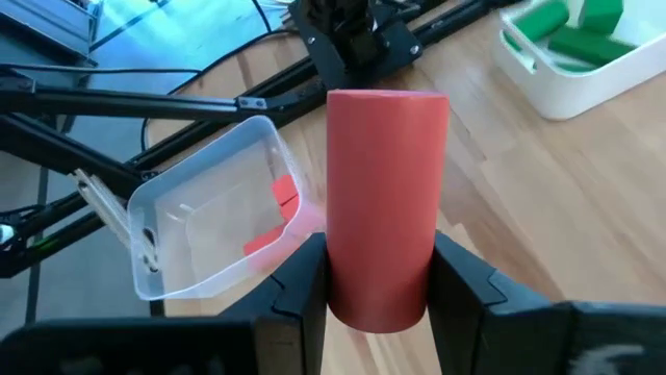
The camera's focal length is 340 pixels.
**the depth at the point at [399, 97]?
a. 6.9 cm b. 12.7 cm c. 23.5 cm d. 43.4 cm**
a

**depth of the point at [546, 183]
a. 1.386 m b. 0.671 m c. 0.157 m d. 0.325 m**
d

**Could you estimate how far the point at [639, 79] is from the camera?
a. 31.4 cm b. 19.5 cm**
a

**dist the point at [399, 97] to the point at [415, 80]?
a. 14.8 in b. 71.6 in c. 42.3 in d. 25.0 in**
a

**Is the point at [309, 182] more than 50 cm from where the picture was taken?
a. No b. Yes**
a

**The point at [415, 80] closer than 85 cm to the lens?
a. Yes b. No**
a

